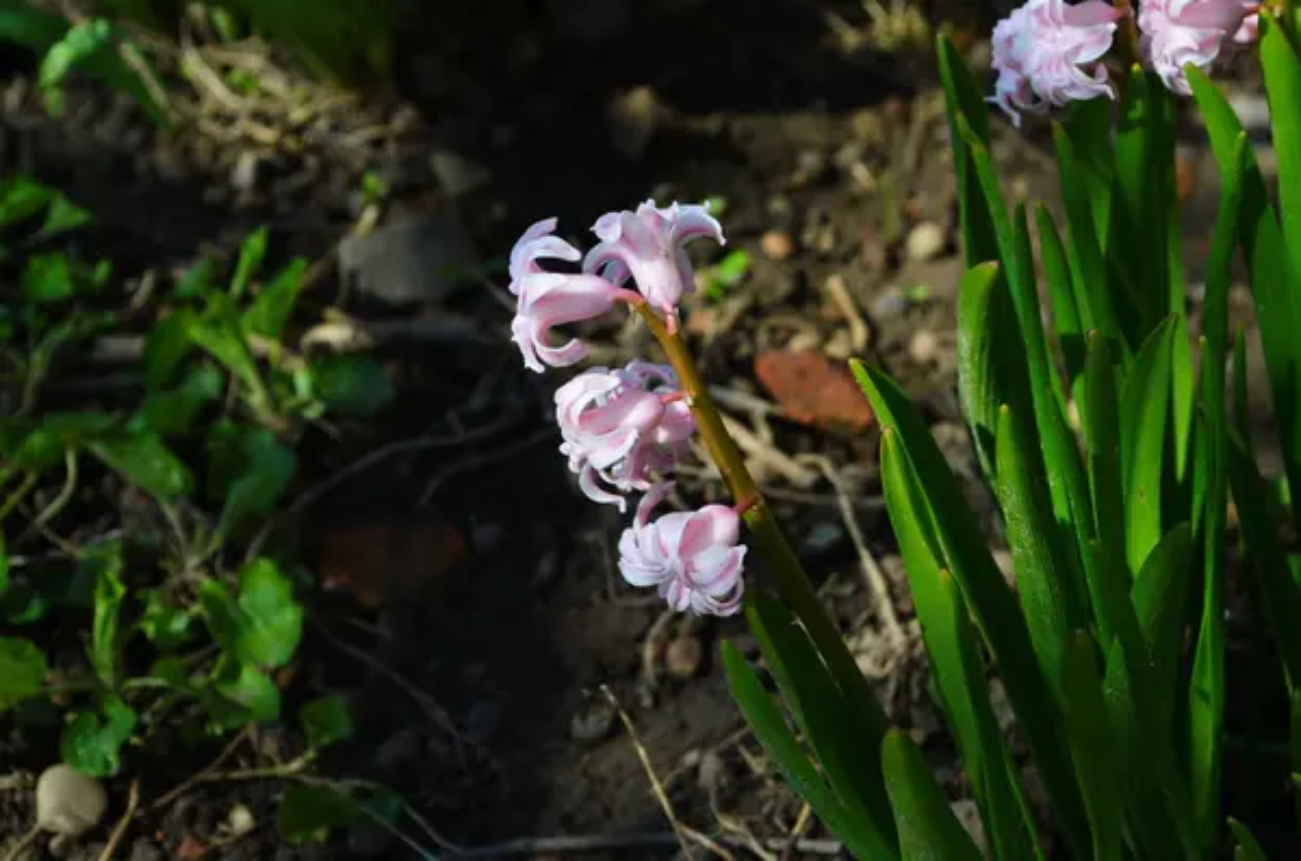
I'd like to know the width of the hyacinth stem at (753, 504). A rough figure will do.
7 mm

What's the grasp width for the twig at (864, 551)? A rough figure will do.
4 mm

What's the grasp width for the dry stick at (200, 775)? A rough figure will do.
3 mm

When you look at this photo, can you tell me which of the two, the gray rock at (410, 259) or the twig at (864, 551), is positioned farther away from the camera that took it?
the gray rock

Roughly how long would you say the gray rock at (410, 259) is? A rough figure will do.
62 mm

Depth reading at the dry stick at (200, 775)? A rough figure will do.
915 mm

